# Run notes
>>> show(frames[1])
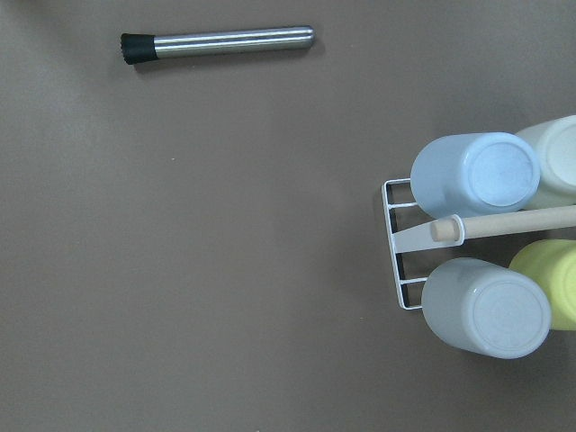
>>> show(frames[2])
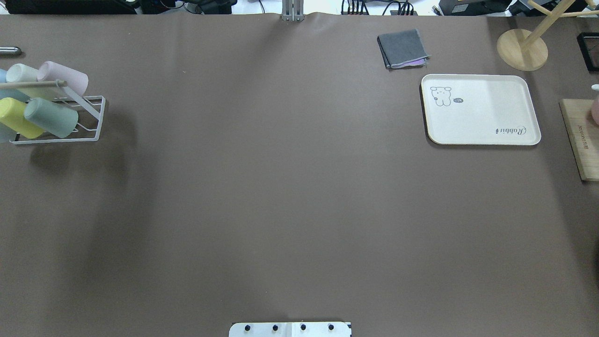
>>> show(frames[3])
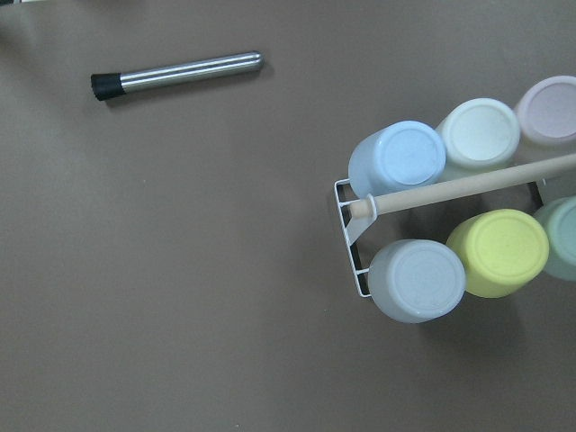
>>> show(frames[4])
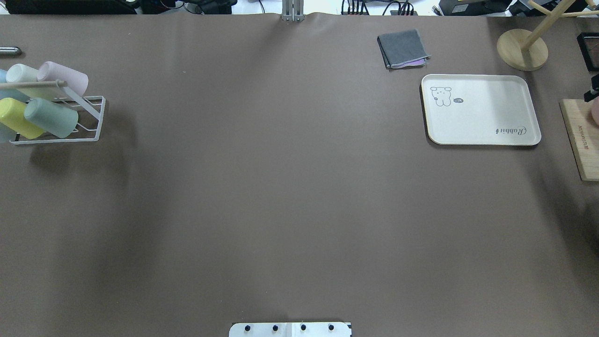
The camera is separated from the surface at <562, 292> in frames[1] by 11.1 inches.
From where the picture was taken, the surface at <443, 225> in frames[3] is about 18.6 inches away.
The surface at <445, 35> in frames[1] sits 18.4 inches from the camera.
